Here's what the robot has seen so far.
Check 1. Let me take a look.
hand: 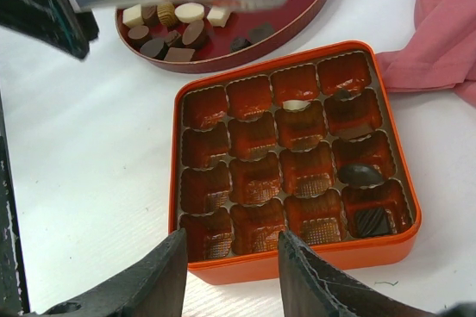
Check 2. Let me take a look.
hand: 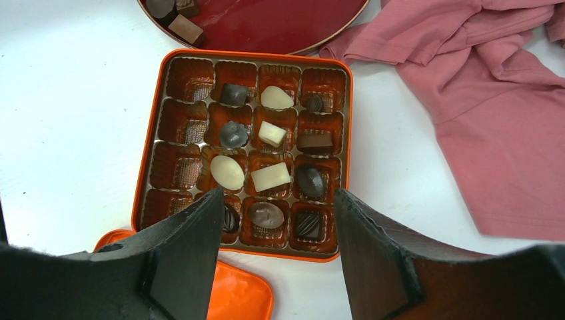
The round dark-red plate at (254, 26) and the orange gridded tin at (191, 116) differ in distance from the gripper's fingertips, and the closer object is the orange gridded tin.
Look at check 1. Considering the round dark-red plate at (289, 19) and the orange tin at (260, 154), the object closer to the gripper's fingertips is the orange tin.
